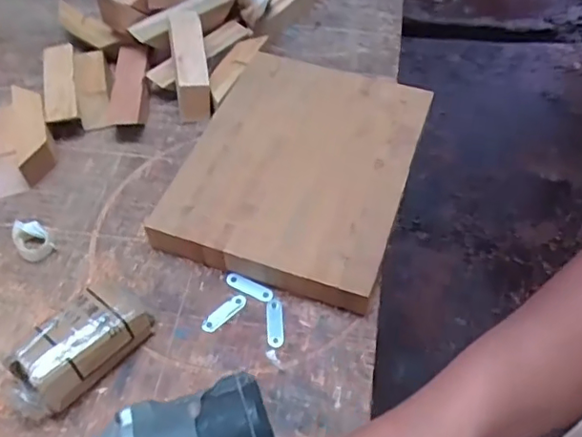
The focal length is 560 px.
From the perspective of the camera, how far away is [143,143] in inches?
29.78

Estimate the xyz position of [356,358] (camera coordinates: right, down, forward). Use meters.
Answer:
(0.065, 0.139, 0.562)

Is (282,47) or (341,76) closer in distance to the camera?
(341,76)

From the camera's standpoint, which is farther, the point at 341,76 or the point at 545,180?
the point at 545,180

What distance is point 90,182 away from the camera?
2.319 feet

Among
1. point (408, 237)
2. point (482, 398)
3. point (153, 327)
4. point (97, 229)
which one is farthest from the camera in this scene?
point (408, 237)

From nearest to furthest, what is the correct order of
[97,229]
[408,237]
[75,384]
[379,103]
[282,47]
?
[75,384] < [97,229] < [379,103] < [282,47] < [408,237]

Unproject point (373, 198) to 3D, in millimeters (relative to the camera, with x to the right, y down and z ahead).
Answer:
(93, -22, 639)

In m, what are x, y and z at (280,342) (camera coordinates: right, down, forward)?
(-0.011, 0.125, 0.572)

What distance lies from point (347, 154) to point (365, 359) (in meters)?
0.247

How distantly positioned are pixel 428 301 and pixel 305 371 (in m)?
1.034

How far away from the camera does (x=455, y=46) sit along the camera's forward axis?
2.518 m

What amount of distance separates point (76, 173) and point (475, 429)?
1.918 feet

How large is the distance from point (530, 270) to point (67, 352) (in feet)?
4.588

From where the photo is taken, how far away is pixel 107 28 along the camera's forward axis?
82.4 cm

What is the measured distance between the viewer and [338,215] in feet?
2.061

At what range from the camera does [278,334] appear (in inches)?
22.64

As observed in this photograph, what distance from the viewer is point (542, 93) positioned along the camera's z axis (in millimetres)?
2137

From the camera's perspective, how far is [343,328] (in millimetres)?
582

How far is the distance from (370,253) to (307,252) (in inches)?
2.72

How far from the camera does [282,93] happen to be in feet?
2.421

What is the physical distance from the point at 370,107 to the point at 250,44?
0.669 ft
